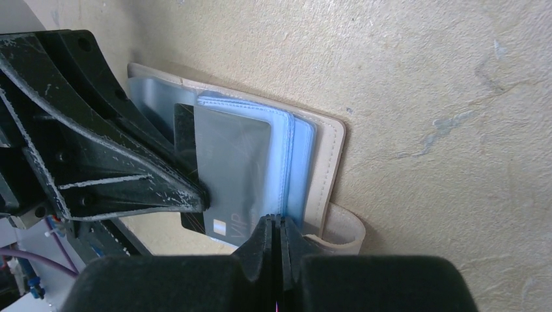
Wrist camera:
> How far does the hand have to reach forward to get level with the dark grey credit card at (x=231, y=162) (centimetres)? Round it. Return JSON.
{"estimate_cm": 2}
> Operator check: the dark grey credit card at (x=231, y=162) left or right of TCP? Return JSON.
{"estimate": "left"}
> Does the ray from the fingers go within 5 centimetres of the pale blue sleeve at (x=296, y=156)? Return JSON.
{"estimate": true}
